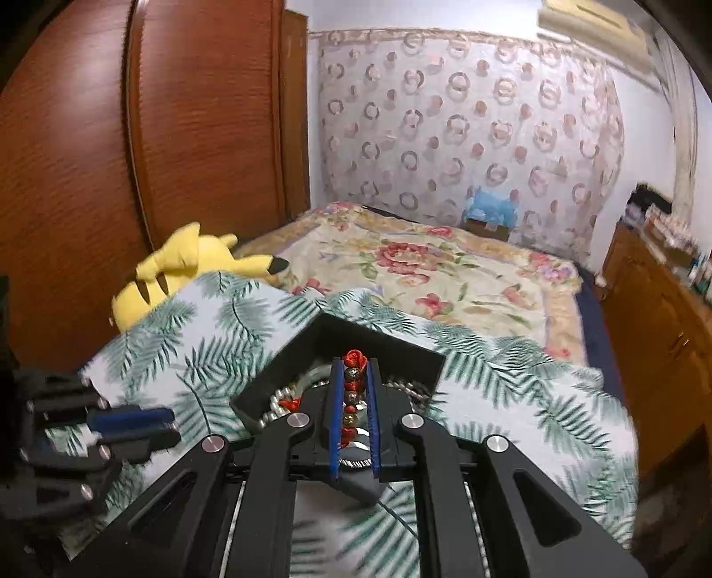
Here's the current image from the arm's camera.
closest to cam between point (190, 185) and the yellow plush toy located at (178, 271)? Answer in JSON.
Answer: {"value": "yellow plush toy located at (178, 271)"}
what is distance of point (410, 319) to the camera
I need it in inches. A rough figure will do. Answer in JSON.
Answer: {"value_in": 29}
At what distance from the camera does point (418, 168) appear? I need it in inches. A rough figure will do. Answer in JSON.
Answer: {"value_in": 71}
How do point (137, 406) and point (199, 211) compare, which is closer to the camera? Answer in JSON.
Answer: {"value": "point (137, 406)"}
